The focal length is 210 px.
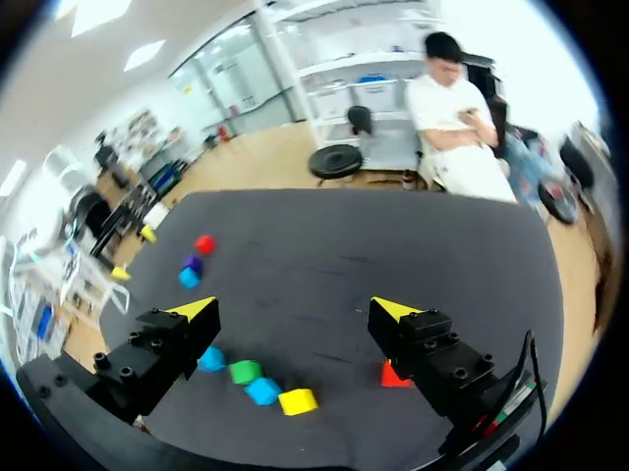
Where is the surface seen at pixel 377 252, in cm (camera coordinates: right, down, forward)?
(12.6, 4.0, 32.3)

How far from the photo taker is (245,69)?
2980mm

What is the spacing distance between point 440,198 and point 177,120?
5.415 metres

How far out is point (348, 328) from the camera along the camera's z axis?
0.839ft

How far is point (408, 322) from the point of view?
6.7 cm

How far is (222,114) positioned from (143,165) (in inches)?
81.47

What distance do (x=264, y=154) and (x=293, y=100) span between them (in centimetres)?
135.8

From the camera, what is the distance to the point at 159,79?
3.066 metres

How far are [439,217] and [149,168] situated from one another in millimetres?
4850

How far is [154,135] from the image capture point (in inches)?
137.29

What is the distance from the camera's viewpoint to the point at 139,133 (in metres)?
3.151

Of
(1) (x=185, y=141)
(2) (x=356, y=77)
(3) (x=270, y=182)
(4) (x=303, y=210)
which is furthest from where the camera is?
(1) (x=185, y=141)

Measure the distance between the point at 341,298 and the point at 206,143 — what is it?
5085 millimetres

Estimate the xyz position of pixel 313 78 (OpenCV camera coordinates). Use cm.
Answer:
(10.9, -133.5, 149.1)

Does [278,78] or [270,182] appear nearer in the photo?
[270,182]

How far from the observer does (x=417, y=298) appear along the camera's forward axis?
0.809ft

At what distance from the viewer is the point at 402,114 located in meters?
1.119

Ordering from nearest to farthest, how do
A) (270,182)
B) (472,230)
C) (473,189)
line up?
1. (472,230)
2. (473,189)
3. (270,182)

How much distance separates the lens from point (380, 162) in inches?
57.11

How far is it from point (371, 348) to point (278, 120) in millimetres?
4163

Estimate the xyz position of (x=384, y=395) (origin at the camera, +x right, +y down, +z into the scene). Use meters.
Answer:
(0.101, 0.203, 0.173)

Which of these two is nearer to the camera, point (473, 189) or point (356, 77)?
point (473, 189)

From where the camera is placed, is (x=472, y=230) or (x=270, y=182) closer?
(x=472, y=230)
